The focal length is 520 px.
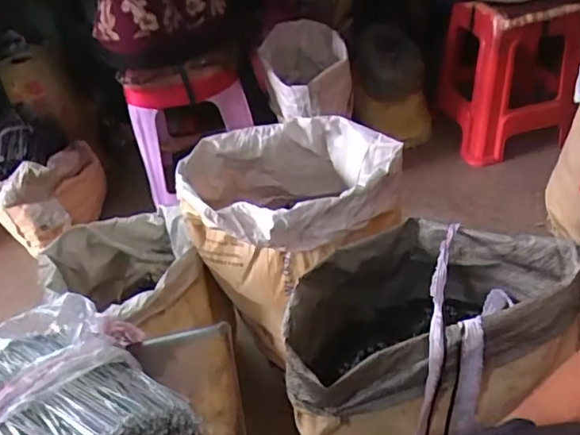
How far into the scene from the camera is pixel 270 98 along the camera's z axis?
1.738m

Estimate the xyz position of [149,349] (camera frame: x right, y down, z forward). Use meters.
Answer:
(-0.156, 0.147, 0.590)

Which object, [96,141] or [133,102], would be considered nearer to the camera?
[133,102]

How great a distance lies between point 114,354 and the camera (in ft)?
1.674

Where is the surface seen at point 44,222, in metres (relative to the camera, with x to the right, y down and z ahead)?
(-0.790, 0.017, 1.737)

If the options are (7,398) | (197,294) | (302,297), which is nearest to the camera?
(7,398)

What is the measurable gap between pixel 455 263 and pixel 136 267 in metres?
0.738

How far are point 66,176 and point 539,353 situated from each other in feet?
4.910

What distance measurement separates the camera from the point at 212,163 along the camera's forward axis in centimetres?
102.5

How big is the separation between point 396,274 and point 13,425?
1.928 feet

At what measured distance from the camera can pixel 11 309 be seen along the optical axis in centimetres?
145.7

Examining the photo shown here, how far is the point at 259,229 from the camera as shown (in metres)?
0.805

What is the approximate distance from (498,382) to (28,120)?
5.163ft

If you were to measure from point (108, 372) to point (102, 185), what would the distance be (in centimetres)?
157.1

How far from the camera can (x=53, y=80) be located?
182.4 cm

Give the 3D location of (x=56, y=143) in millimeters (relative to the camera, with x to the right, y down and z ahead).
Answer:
(-748, -239, 1726)

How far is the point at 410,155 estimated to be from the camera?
99.98 inches

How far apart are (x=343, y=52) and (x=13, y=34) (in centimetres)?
118.8

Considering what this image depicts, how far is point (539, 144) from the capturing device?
2248mm

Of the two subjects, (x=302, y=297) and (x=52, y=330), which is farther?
(x=302, y=297)

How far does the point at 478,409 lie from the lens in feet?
2.062

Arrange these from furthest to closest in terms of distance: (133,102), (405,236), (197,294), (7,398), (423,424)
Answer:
(133,102), (197,294), (405,236), (423,424), (7,398)

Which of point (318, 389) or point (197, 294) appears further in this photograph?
point (197, 294)
